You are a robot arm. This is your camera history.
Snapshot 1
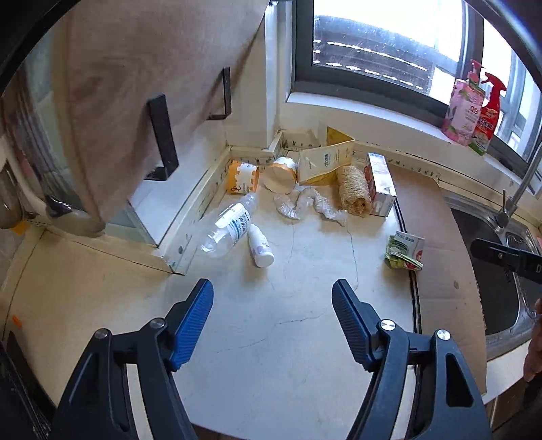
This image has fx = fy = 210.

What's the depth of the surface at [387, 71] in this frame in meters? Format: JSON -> {"estimate_m": 0.391}
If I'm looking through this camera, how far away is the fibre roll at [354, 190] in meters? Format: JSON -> {"estimate_m": 0.311}
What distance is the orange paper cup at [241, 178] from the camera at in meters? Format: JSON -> {"estimate_m": 0.329}
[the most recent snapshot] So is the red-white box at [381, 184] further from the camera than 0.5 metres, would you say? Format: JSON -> {"estimate": false}
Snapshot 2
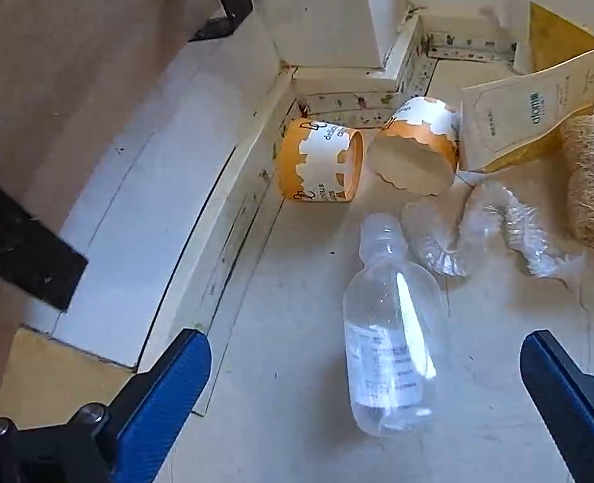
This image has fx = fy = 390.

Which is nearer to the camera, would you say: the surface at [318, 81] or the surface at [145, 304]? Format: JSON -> {"estimate": "surface at [145, 304]"}
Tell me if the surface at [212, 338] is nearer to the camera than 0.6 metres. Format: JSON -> {"estimate": true}
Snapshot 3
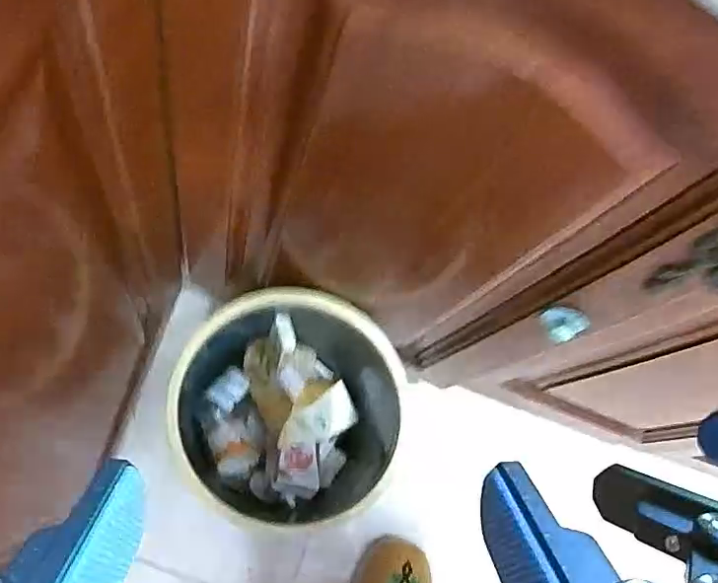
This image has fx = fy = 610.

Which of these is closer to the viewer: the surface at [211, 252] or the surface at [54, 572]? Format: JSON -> {"estimate": "surface at [54, 572]"}
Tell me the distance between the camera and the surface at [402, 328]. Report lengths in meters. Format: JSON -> {"estimate_m": 0.648}
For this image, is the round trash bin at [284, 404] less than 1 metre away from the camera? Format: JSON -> {"estimate": true}
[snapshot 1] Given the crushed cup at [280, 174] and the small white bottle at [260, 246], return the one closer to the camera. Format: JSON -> {"estimate": "small white bottle"}
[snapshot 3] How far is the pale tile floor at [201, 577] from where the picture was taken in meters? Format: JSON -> {"estimate_m": 0.692}
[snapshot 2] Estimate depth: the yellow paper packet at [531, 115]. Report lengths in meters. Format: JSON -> {"estimate_m": 0.185}
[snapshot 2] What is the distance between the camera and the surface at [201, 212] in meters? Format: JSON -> {"estimate_m": 0.254}
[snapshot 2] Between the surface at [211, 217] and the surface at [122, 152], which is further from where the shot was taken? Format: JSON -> {"estimate": "surface at [211, 217]"}
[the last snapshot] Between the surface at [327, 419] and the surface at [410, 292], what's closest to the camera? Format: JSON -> {"estimate": "surface at [410, 292]"}
